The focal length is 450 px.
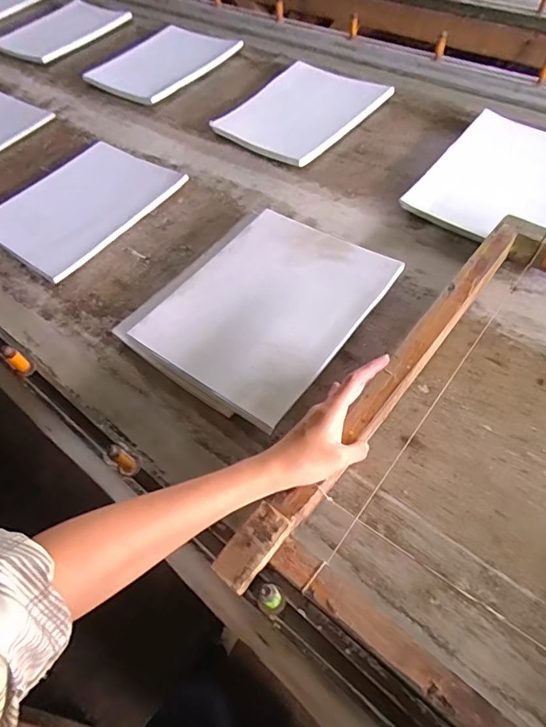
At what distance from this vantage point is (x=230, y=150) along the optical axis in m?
0.808

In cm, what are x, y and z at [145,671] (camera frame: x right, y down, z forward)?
(-30.7, 74.2, 109.2)

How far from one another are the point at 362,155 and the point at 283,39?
459mm

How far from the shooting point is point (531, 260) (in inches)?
22.49

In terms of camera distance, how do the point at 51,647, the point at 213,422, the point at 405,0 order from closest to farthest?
the point at 51,647 < the point at 213,422 < the point at 405,0

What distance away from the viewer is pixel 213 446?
0.490m

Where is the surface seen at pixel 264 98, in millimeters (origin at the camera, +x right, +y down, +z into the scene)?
(-16, -508, 869)

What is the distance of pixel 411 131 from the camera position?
0.799 m

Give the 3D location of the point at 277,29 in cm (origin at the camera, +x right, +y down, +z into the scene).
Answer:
(1.1, -75.1, 102.2)

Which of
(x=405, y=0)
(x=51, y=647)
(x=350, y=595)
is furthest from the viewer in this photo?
(x=405, y=0)

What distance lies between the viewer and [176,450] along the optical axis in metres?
0.489

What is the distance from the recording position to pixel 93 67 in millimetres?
1034

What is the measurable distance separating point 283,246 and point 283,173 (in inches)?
7.98

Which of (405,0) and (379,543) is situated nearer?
(379,543)

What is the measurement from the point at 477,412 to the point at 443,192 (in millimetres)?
340

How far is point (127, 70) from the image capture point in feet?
3.295

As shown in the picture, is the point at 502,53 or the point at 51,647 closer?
the point at 51,647

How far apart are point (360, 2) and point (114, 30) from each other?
703mm

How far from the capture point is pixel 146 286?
0.642 meters

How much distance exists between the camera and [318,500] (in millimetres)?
421

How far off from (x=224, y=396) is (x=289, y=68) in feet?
2.590

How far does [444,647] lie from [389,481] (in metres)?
0.141
